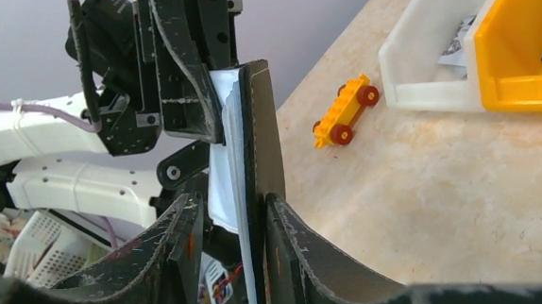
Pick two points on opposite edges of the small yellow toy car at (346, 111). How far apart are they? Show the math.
Real span ≈ 11.1 cm
Opposite edges: (322, 147), (369, 80)
Span in pixels = sqrt((369 - 322)^2 + (147 - 80)^2) = 82 px
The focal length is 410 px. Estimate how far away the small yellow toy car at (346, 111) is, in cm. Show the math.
Depth = focal length * real span / span in pixels = 410 * 11.1 / 82 = 55.5 cm
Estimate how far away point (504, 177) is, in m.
0.339
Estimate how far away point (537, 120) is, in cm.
34.6
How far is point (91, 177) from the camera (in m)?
0.508
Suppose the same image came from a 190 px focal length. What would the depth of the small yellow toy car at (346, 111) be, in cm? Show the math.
Depth = focal length * real span / span in pixels = 190 * 11.1 / 82 = 25.7 cm
